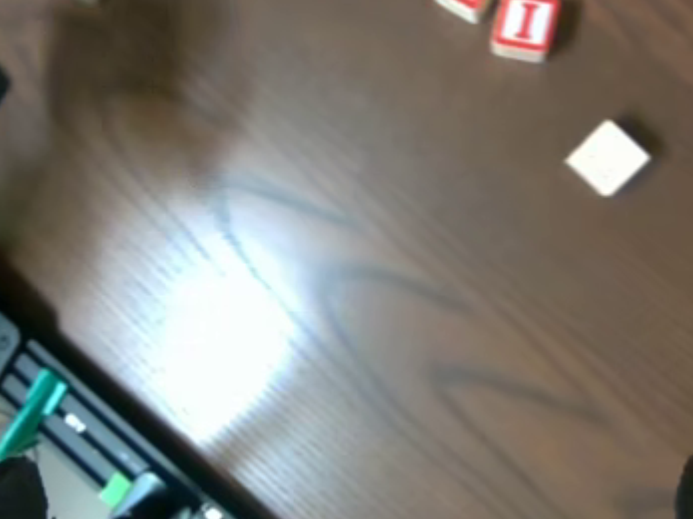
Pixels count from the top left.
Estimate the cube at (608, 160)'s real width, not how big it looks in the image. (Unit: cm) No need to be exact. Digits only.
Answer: 3
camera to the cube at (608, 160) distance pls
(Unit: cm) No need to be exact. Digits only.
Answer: 35
